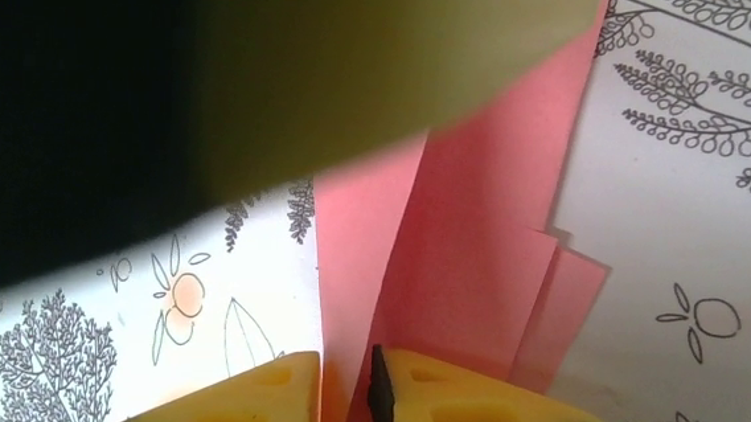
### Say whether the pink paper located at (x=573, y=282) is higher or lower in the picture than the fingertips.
higher

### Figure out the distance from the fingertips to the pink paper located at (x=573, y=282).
4.2 cm

